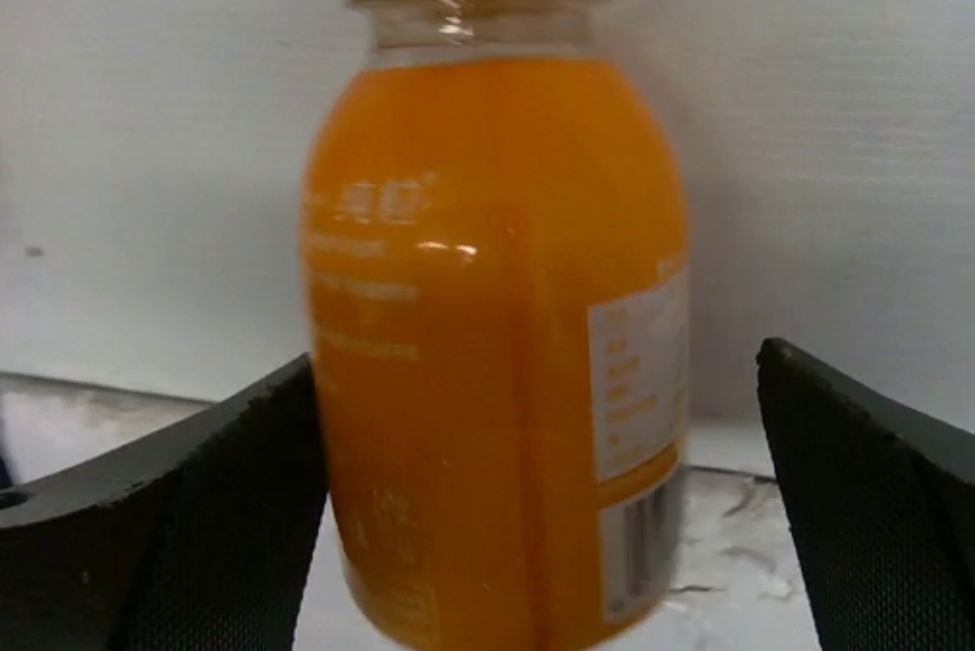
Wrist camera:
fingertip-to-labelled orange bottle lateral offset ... left by 6 mm
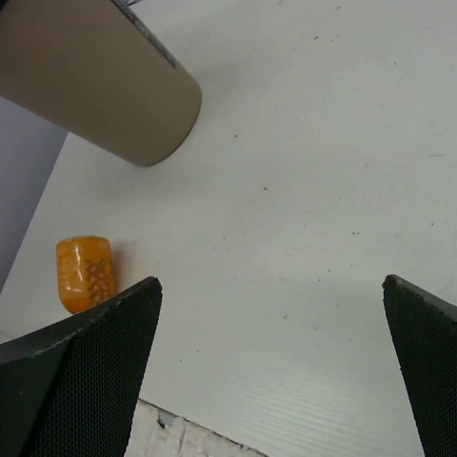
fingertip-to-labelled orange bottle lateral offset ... left by 225 mm
